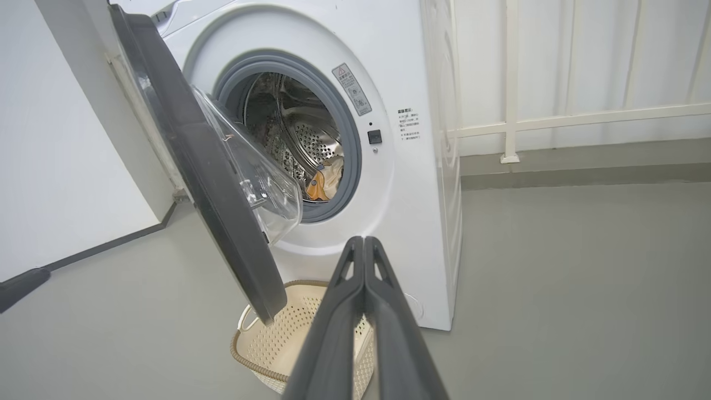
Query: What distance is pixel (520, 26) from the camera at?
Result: Around 91.9 centimetres
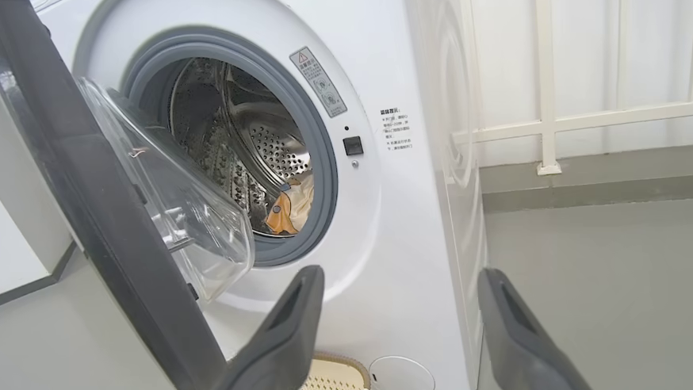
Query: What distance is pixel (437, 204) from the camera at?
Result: Around 43.0 centimetres
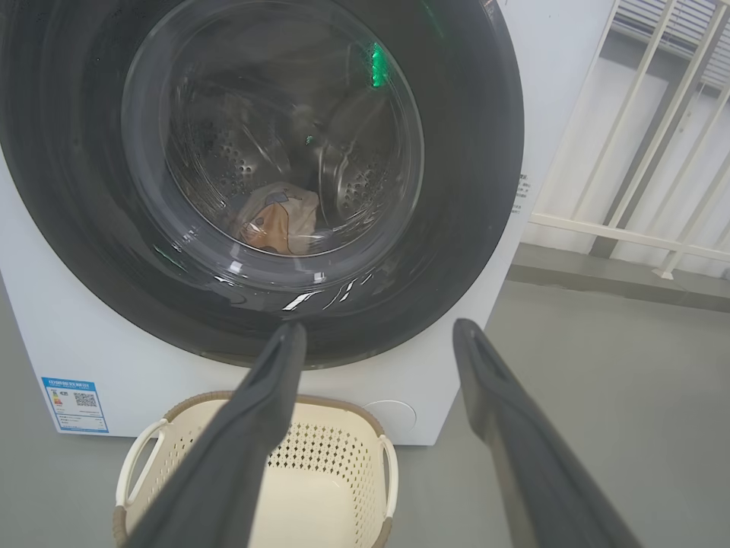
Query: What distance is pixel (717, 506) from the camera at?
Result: Around 60.3 centimetres
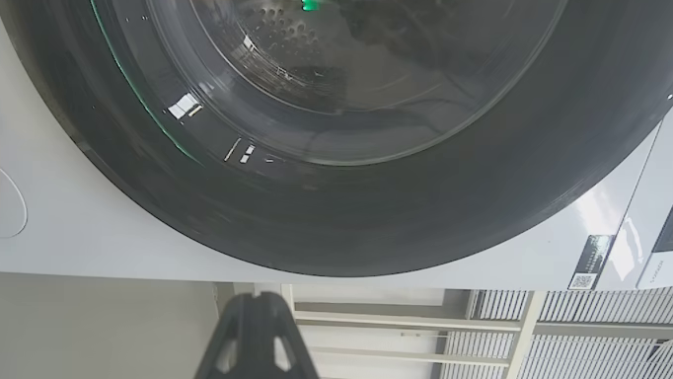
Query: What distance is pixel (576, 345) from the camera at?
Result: Around 168.8 centimetres
